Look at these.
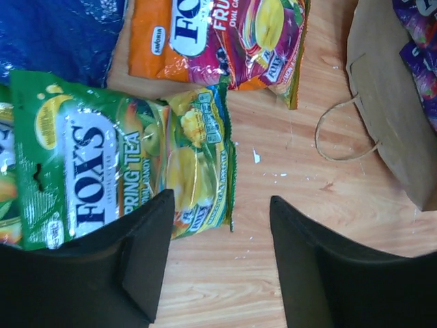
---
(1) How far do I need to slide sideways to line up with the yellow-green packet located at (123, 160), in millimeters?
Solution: left: 69 millimeters
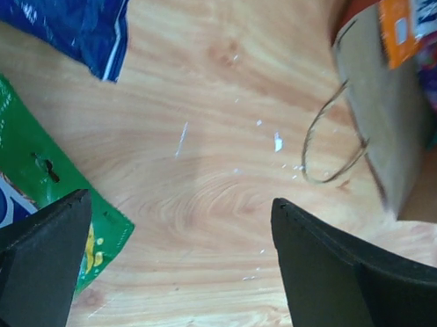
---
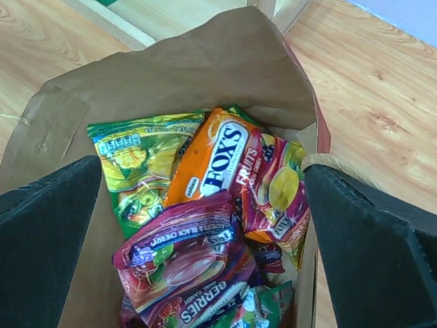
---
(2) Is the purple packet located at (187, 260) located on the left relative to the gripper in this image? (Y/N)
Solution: Y
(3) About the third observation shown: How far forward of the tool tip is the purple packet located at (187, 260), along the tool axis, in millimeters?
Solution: about 19 millimeters
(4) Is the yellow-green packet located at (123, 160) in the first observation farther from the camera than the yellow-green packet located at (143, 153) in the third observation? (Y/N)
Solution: N
